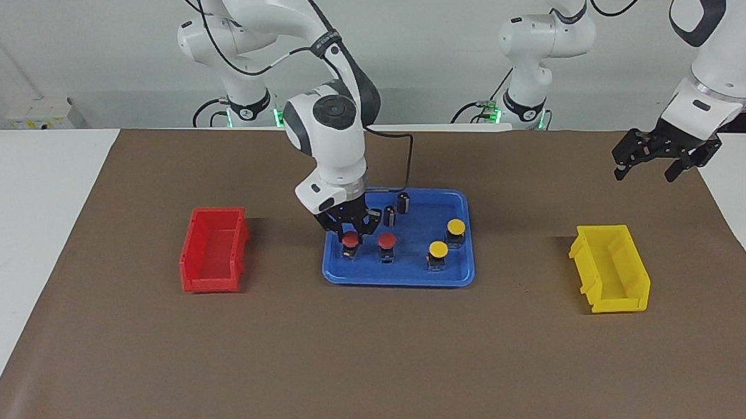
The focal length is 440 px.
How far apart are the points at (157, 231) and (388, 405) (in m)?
0.66
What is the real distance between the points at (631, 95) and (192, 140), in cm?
182.3
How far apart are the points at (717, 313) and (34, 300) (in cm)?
145.6
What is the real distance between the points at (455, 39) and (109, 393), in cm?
156.9
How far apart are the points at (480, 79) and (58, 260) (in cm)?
159.2
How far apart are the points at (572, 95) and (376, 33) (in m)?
0.92
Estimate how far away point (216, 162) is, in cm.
116.7
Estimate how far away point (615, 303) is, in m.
0.91
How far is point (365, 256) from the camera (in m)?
1.00
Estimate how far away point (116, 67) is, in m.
1.75
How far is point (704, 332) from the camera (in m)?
0.92
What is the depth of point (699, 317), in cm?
93.7
